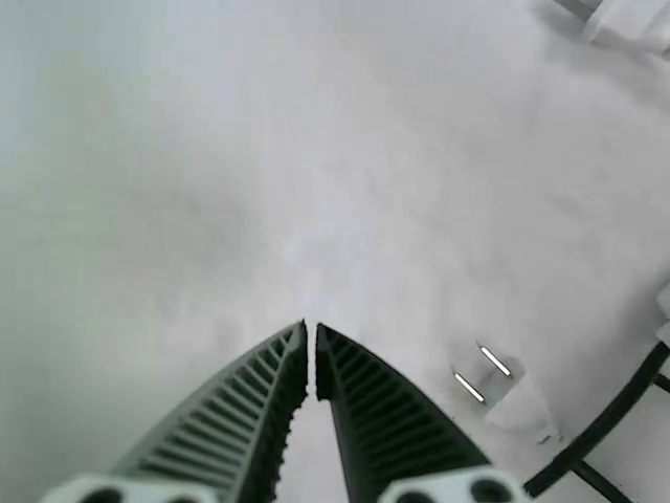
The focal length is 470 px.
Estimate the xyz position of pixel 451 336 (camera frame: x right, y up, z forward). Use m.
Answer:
(0.042, -0.030, 0.155)

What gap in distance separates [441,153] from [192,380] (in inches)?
4.48

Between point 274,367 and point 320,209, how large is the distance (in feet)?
0.192

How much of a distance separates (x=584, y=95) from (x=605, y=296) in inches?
2.41

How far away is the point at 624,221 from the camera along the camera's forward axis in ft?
0.474

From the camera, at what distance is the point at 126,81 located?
147mm

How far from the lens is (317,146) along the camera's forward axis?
0.482 ft

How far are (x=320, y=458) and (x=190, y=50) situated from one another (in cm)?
14.3

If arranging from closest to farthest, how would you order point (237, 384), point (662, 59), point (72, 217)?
point (237, 384) → point (662, 59) → point (72, 217)

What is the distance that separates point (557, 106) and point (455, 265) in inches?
2.16

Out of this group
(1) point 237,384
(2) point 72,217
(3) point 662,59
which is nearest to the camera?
(1) point 237,384

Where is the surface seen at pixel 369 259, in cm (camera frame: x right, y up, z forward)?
(1.4, -0.4, 15.3)

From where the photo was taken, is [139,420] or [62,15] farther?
[139,420]

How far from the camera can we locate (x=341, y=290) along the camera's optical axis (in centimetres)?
15.6

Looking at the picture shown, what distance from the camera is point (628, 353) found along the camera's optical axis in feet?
0.499

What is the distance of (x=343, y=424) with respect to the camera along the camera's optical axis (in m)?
0.097

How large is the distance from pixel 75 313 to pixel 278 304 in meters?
0.071

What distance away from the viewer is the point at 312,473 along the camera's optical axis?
172mm

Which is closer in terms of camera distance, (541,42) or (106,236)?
(541,42)

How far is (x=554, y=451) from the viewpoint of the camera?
0.160 meters

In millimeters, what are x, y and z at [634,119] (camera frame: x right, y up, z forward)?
(90, 37, 138)

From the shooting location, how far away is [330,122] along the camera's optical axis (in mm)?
145

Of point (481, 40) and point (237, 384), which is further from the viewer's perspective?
point (481, 40)
